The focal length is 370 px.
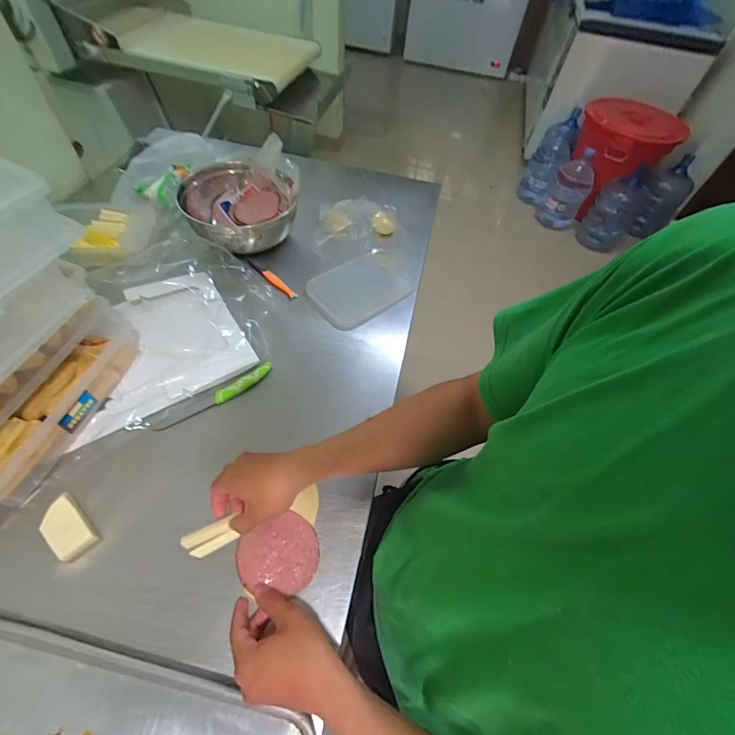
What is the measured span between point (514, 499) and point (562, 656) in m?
0.09

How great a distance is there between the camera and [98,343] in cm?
57.3

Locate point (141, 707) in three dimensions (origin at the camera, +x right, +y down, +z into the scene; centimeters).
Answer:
(-23.0, 34.6, 37.2)

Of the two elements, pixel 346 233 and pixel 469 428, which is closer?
pixel 469 428

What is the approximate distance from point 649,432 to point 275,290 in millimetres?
628

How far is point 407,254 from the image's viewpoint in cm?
80.1

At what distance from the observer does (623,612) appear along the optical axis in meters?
0.17

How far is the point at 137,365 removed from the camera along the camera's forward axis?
1.981 feet

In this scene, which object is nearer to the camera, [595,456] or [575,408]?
[595,456]

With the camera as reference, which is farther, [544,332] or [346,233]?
[346,233]

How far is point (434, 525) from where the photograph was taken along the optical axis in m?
0.37

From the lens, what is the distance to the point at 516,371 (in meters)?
0.36

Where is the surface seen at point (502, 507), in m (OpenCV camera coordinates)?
(0.096, 0.099, 0.262)

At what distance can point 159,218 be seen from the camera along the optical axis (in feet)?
2.77

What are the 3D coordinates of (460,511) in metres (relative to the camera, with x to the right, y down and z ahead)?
(0.083, 0.129, 0.330)

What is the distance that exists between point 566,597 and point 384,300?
0.60 m

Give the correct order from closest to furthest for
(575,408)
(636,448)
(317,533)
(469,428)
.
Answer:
1. (636,448)
2. (575,408)
3. (469,428)
4. (317,533)

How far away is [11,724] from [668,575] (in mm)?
578

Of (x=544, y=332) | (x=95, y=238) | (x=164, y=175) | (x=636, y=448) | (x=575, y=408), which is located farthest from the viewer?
(x=164, y=175)

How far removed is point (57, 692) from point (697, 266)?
66.3 cm

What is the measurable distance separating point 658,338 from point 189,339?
24.32 inches

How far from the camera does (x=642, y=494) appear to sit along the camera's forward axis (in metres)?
0.17

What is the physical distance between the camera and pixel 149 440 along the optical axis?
53.2cm
